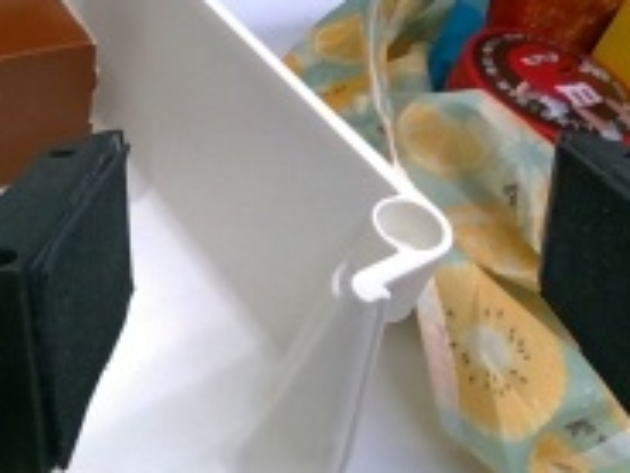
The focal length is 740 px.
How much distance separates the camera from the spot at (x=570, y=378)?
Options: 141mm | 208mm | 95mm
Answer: 208mm
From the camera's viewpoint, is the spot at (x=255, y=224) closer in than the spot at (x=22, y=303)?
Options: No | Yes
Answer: No
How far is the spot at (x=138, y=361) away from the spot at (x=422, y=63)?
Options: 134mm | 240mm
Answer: 134mm
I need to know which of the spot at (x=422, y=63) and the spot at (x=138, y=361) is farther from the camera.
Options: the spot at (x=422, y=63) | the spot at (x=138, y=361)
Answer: the spot at (x=422, y=63)
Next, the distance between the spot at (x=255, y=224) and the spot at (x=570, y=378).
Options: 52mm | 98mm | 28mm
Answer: 98mm
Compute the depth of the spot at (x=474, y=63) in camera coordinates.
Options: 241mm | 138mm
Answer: 241mm
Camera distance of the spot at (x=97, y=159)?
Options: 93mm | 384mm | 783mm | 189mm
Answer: 93mm
